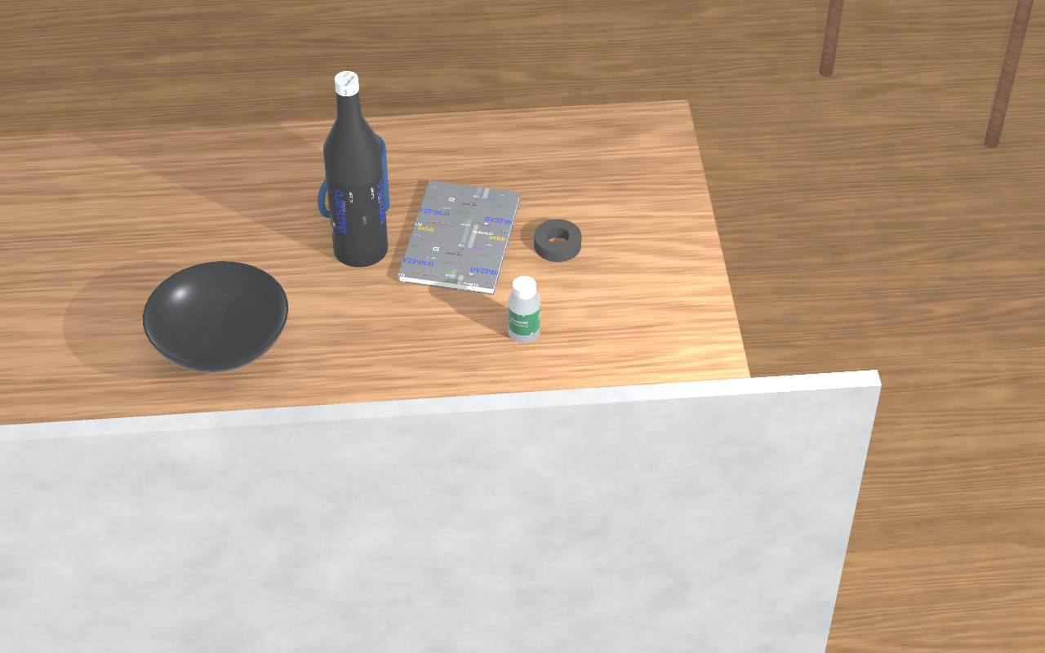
> From the camera's point of view, is the bottle seen at x=524, y=310 more than 530cm away?
no
> What's the depth of the book seen at x=460, y=237 in this frame? Reply in plain English.
Around 261cm.
> Give the depth of the point at x=669, y=173 relative to the camera. Reply in plain English.
Estimated at 272cm.
> Answer this for the image: the point at x=444, y=500 closer to the camera than the point at x=336, y=257?
yes
